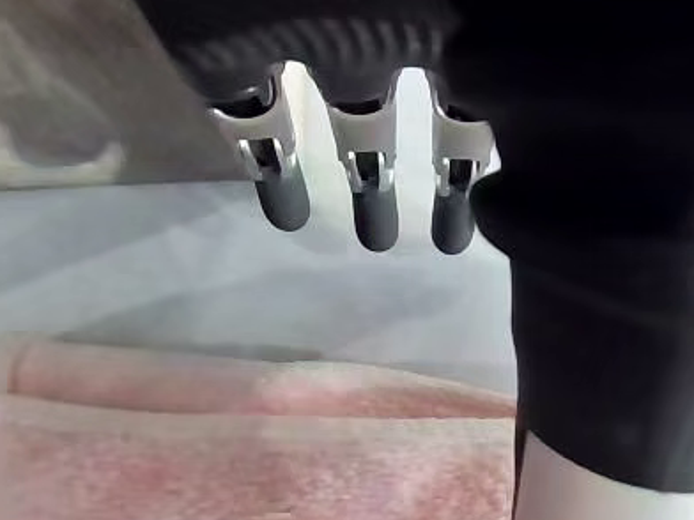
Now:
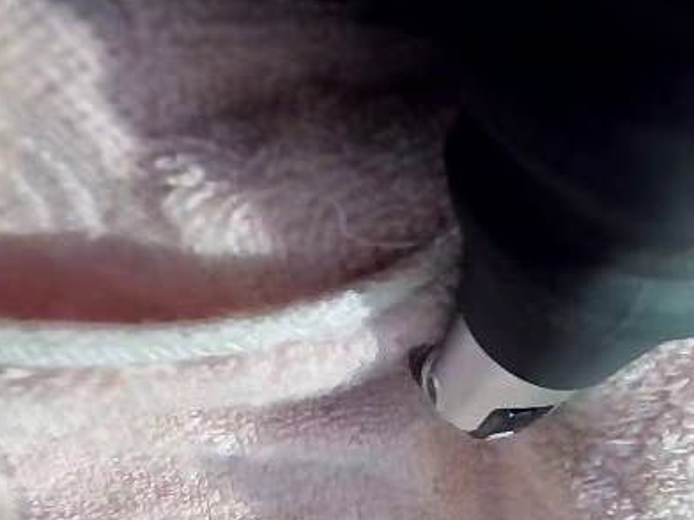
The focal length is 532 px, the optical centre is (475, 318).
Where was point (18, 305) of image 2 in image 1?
out of view
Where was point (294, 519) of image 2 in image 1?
out of view
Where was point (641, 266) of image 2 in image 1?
out of view
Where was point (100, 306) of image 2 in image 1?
out of view
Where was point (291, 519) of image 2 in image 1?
out of view
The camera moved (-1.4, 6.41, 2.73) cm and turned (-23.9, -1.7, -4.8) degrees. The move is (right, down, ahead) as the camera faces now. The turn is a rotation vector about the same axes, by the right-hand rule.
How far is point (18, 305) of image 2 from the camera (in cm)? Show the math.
Match in image 1: out of view, so can't triangulate
Depth ~ 11.0 cm
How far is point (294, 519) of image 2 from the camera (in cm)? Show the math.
Match in image 1: out of view, so can't triangulate
Depth ~ 12.0 cm
